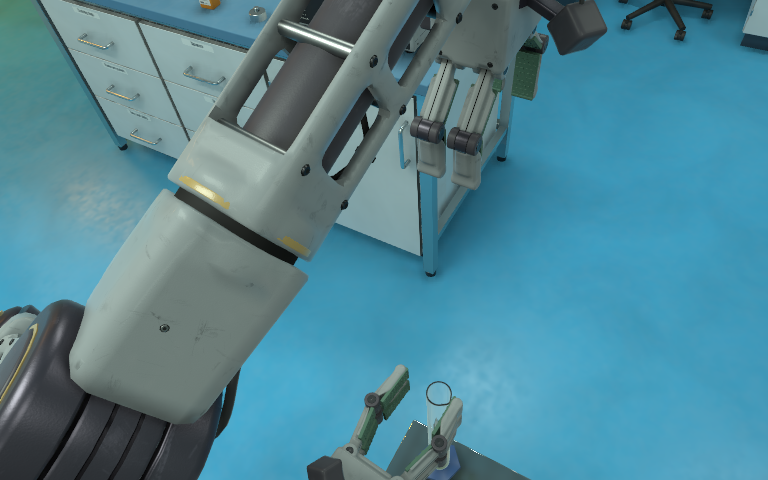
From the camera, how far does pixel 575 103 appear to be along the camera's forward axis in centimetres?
258.6

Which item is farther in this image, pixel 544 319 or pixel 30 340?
pixel 544 319

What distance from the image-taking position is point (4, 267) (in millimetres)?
2232

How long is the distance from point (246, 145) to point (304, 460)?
1.582 m

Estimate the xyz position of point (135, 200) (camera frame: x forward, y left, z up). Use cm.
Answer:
(241.1, 105.5, 16.8)

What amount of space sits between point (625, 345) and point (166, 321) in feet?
5.961

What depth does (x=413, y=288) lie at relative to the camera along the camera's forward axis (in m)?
2.021

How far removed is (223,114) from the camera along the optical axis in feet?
0.916

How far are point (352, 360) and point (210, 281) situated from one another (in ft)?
5.419

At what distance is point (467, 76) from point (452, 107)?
4.47 inches

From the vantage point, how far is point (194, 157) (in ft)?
0.866

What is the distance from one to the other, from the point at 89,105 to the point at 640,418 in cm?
281.1

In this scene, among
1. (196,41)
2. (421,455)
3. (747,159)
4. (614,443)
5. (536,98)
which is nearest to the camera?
(421,455)

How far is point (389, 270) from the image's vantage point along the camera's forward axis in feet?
6.820

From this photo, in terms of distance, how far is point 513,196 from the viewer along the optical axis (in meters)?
2.259

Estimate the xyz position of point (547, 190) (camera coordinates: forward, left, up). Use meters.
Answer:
(2.265, -0.652, 0.197)

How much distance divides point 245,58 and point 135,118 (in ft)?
7.510

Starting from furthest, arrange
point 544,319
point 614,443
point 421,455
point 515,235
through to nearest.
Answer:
point 515,235
point 544,319
point 614,443
point 421,455

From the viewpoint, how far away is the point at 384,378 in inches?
71.40

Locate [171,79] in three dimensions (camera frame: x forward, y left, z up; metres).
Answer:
(1.972, 0.738, 0.557)

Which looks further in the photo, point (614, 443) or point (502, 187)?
point (502, 187)

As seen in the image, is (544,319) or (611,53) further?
(611,53)

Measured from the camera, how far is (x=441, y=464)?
57.7 cm
